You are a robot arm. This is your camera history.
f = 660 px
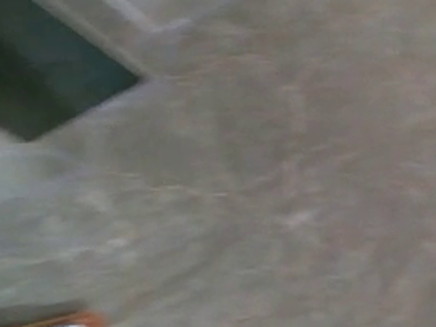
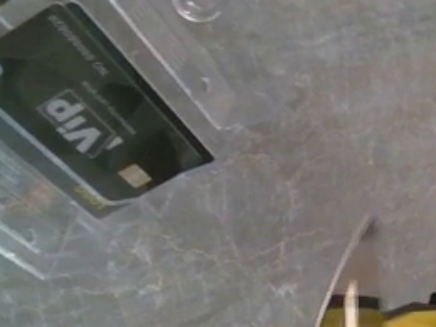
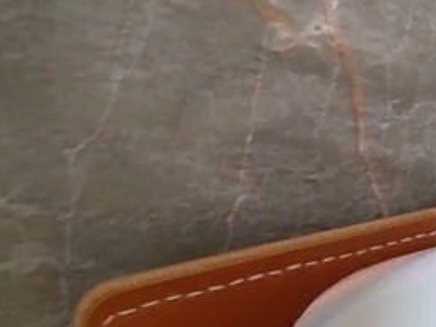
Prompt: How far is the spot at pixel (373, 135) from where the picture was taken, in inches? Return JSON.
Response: {"answer_in": 4.0}

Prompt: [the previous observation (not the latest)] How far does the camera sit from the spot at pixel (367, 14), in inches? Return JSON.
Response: {"answer_in": 23.8}

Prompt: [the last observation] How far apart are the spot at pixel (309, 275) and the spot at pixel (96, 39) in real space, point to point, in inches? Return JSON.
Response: {"answer_in": 1.7}

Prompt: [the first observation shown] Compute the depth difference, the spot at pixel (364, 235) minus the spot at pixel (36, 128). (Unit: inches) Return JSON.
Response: {"answer_in": 8.6}

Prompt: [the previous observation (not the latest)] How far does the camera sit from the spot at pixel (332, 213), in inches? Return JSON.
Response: {"answer_in": 20.2}

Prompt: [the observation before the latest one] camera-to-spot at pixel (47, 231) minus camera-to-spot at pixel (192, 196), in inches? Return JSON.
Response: {"answer_in": -3.2}

